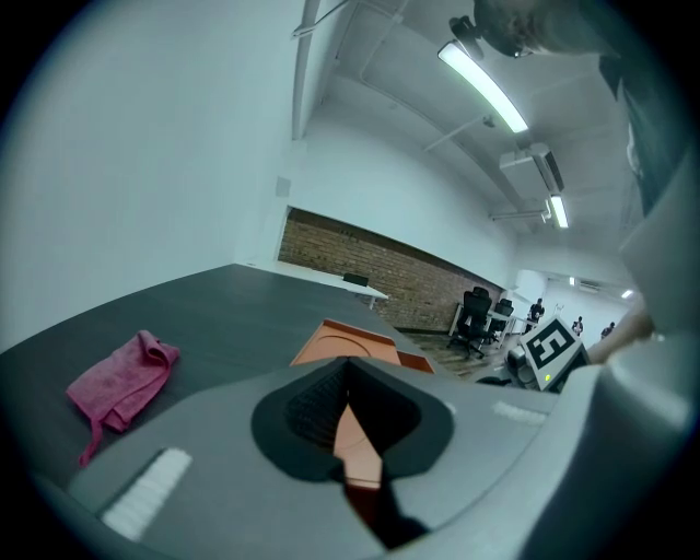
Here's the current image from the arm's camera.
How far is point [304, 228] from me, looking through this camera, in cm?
180.0
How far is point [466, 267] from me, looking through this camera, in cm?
246.5
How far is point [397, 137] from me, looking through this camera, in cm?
178.1
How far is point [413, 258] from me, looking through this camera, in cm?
226.8
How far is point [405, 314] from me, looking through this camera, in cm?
239.2
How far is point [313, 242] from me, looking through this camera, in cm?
185.4
